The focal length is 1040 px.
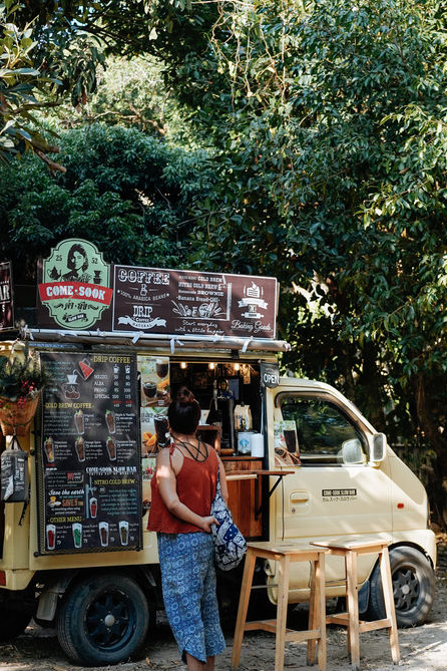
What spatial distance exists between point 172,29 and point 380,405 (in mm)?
5451

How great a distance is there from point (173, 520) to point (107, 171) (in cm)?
990

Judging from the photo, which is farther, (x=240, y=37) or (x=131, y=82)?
(x=131, y=82)

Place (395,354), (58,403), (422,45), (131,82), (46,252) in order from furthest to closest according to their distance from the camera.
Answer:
(131,82) → (46,252) → (395,354) → (422,45) → (58,403)

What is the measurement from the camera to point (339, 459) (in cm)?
894

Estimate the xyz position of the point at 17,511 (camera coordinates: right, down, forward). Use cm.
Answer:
(-139, 119, 700)

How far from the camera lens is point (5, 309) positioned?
284 inches

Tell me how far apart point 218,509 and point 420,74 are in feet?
17.5

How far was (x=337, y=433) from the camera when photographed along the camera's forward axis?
901 centimetres

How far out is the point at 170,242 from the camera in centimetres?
1480

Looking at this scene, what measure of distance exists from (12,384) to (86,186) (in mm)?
7904

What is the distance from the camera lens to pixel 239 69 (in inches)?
457

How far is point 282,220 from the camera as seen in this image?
11352 mm

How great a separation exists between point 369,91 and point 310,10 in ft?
4.60

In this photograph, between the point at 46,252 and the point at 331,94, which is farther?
the point at 46,252

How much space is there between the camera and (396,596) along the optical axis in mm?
8860

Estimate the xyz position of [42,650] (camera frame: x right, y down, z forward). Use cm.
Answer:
(-141, 246, 808)

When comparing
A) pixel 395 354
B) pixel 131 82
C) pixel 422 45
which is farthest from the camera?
pixel 131 82

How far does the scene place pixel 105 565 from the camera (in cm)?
735

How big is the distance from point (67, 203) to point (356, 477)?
6732mm

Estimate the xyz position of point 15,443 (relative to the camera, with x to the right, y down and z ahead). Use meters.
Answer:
(-1.41, 0.73, 6.98)

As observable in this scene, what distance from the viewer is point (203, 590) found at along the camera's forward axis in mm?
6783

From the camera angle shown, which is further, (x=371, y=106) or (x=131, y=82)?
(x=131, y=82)
